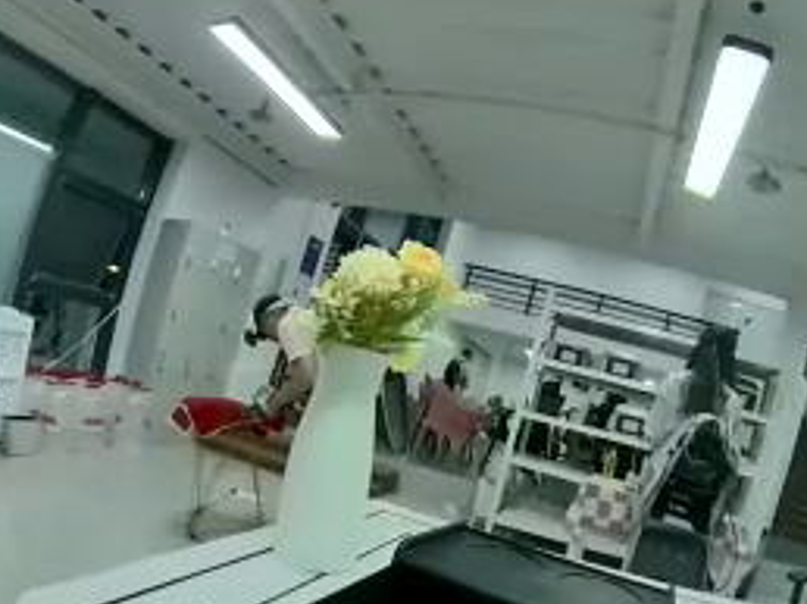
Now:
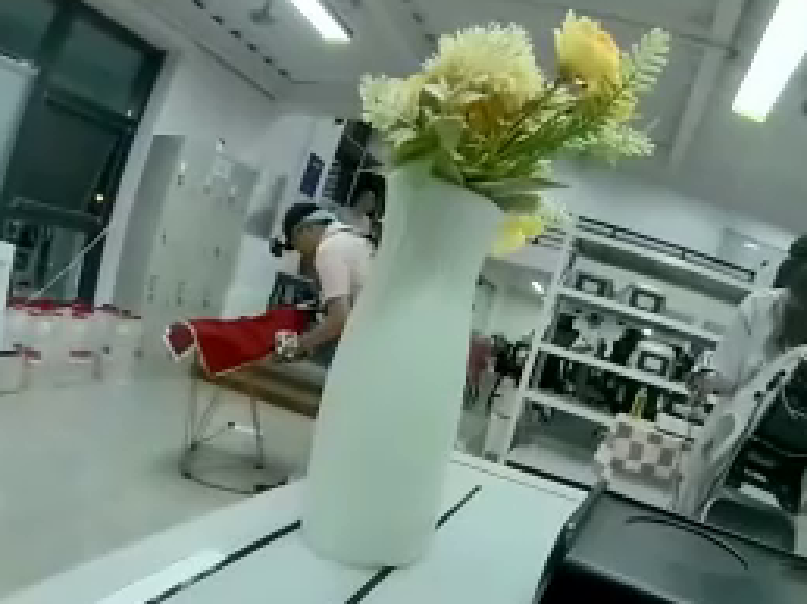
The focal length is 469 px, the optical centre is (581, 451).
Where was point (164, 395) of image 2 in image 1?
[172, 462]
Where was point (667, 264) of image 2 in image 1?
[641, 333]
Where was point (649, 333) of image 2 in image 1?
[626, 397]
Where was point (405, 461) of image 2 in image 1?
[331, 506]
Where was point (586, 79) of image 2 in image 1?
[422, 276]
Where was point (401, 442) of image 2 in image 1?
[329, 495]
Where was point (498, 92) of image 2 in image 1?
[370, 294]
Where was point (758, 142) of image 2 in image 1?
[713, 215]
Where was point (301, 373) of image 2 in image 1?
hidden
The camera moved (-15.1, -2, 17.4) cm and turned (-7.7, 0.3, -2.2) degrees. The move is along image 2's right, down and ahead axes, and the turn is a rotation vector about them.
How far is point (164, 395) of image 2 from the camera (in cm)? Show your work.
Match in image 1: (172, 462)
Lens distortion: too large to triangulate
Depth by eye ≈ 263.9 cm
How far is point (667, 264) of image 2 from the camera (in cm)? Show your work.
Match in image 1: (641, 333)
Lens distortion: too large to triangulate
Depth by eye ≈ 327.2 cm
